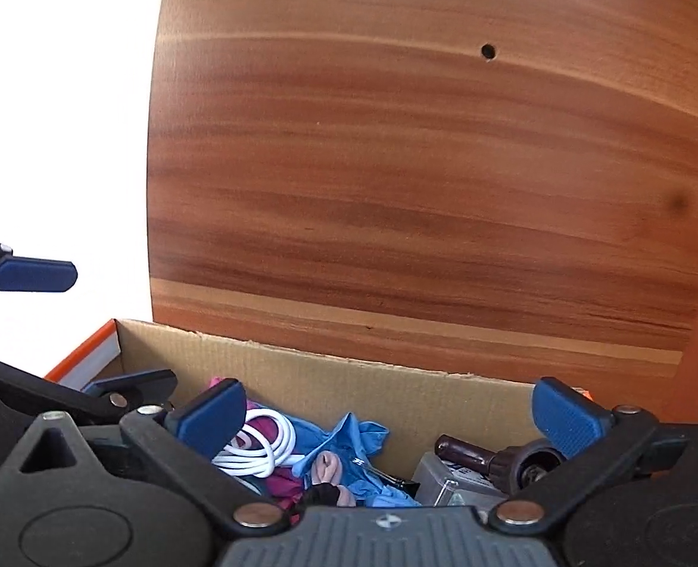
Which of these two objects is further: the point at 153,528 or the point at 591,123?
the point at 591,123

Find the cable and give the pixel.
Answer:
(261,446)

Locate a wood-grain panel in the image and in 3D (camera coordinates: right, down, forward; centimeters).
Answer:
(445,173), at (4.4, -5.1, 19.4)

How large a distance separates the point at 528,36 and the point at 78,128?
0.836 ft

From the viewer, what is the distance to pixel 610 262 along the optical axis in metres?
0.194

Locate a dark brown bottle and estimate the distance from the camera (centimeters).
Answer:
[481,452], 21.7 centimeters

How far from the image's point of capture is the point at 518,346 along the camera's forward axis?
0.220 meters

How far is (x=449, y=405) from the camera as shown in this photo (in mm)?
230

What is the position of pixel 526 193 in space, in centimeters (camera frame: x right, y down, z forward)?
(8.3, -4.2, 19.0)

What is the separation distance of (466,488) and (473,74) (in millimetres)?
196

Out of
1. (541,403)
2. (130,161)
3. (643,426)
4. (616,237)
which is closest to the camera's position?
(643,426)

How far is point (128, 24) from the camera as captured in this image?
0.194 meters

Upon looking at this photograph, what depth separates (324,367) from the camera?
0.234 m

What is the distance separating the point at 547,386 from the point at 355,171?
132 mm

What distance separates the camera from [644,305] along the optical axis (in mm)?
198

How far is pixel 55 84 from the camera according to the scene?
0.696 feet

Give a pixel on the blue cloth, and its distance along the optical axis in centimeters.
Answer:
(356, 441), 22.8 centimeters

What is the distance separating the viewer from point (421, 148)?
191 millimetres

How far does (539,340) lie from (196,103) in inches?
8.59

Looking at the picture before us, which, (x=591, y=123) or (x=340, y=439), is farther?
(x=340, y=439)

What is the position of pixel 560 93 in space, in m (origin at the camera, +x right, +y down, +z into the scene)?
(0.095, -0.087, 0.169)
